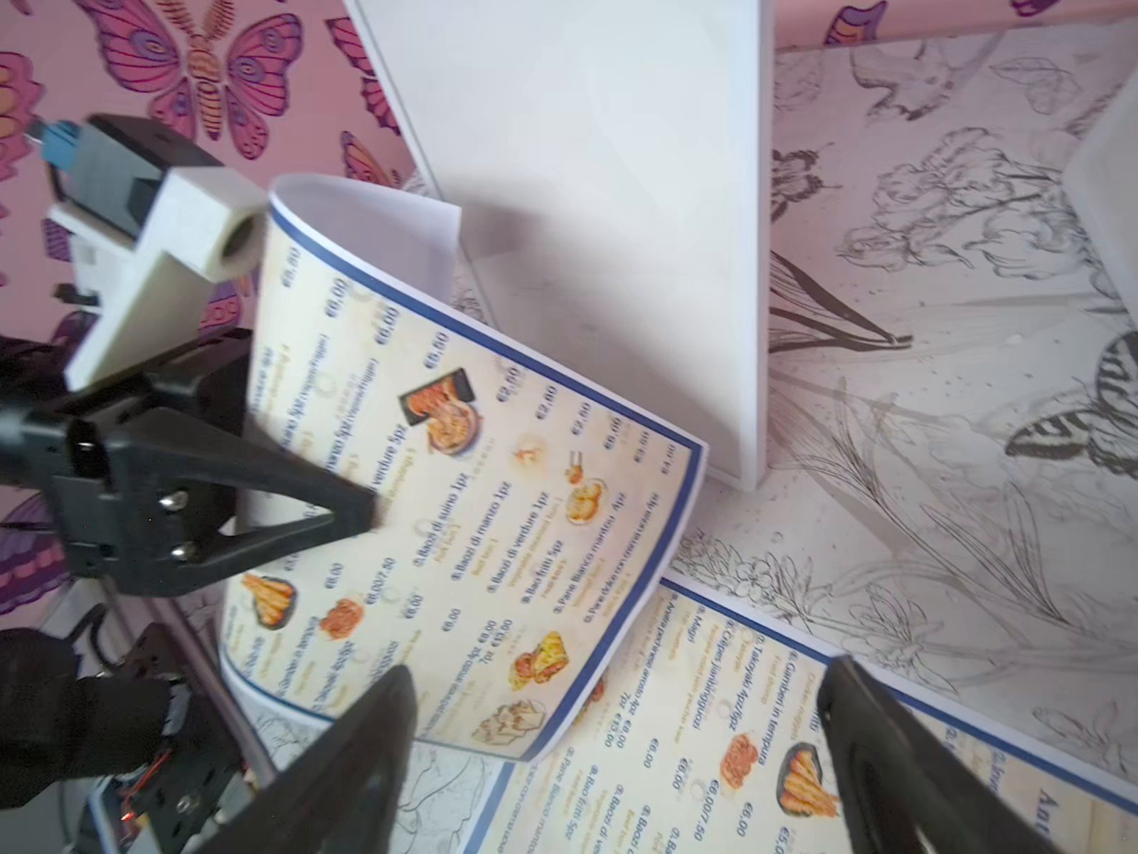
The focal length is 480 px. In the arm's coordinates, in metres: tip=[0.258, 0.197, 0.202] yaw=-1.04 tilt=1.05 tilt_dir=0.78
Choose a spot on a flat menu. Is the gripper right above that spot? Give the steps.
Flat menu: pixel (689, 740)
Where the gripper would land: (770, 714)
Error right in the picture ~ -0.044 m
Error up in the picture ~ -0.011 m
Picture right, in the arm's axes = (cos(yaw), sin(yaw)) = (cos(-1.04), sin(-1.04)) = (0.506, -0.862)
Picture up, in the arm's axes = (-sin(yaw), cos(yaw)) = (0.862, 0.506)
Move = error right * picture right + error up * picture up = -0.044 * (0.506, -0.862) + (-0.011) * (0.862, 0.506) = (-0.032, 0.032) m
Target = tip + move = (0.258, 0.197) + (-0.032, 0.032) = (0.226, 0.229) m
Length of the move = sqrt((-0.032)**2 + 0.032**2) = 0.045 m
Lined up (within 0.02 m)? 0.045 >= 0.02, so no
